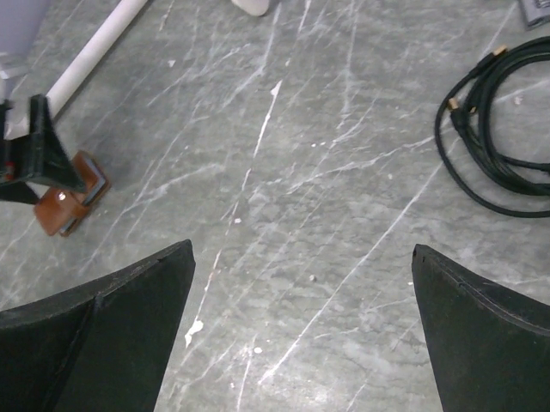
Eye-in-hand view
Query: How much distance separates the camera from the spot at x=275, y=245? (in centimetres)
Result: 40.8 centimetres.
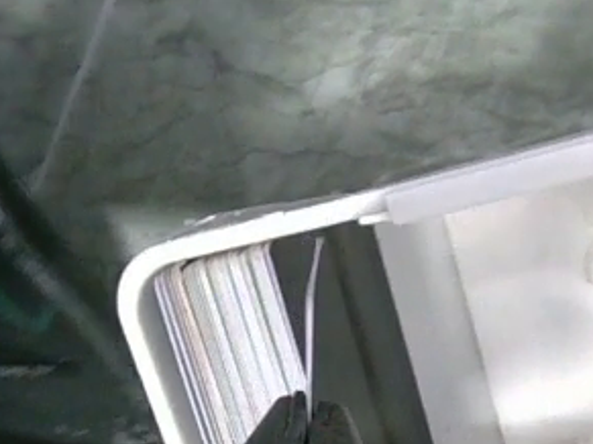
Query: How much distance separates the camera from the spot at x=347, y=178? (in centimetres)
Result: 25.0 centimetres.
